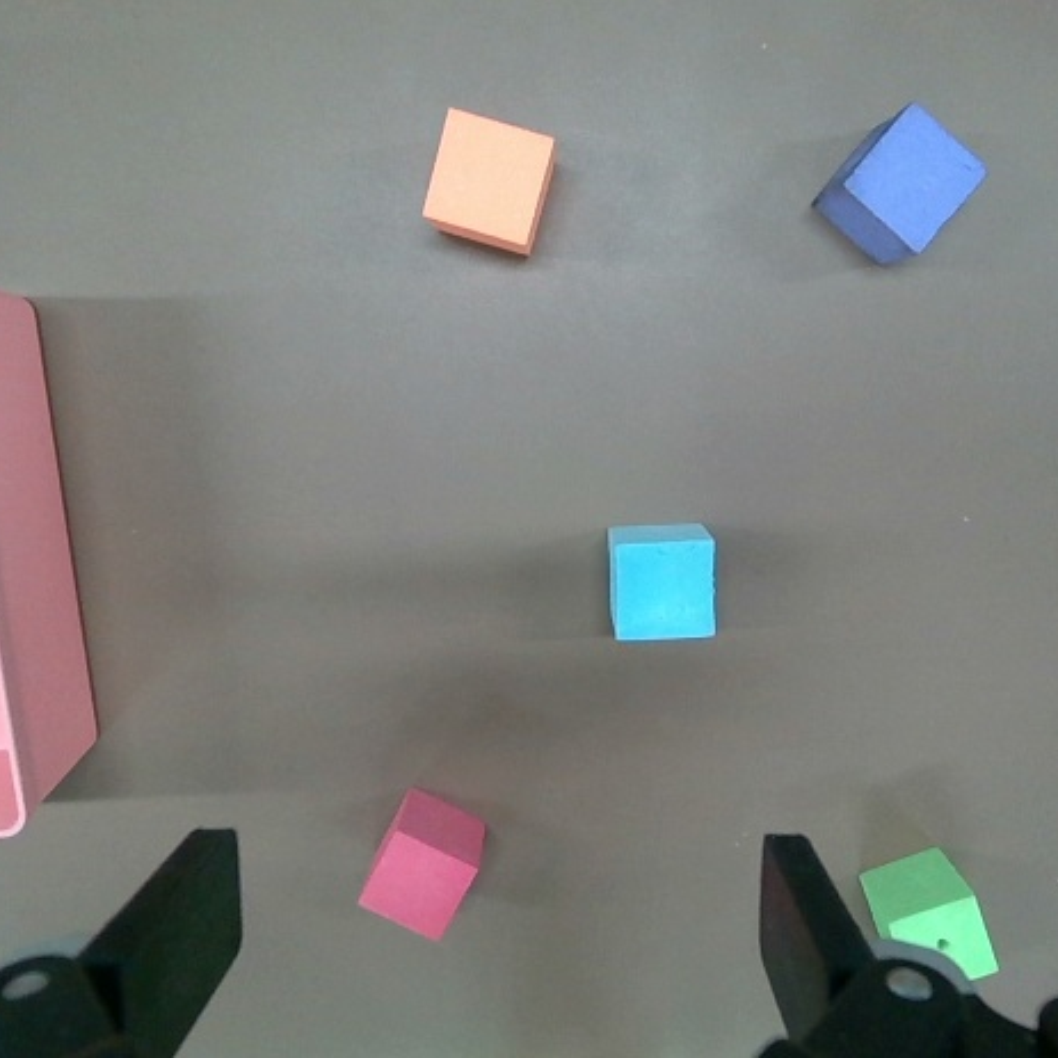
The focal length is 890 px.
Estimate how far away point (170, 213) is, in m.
0.543
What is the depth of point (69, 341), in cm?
55.6
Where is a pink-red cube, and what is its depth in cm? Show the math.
Location: (428, 858)
Opposite edges: (382, 842), (468, 885)
Size in the image = sqrt((468 - 382)^2 + (885 - 842)^2) = 96 px
Actual size: about 6.1 cm
Distance = focal length * actual size / size in the image = 890 * 6.1 / 96 = 56.6 cm
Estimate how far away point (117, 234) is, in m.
0.545
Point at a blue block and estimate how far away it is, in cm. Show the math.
Location: (910, 177)
Opposite edges: (859, 149), (943, 223)
Size in the image = sqrt((943 - 859)^2 + (223 - 149)^2) = 112 px
Actual size: about 6.3 cm
Distance = focal length * actual size / size in the image = 890 * 6.3 / 112 = 50.1 cm
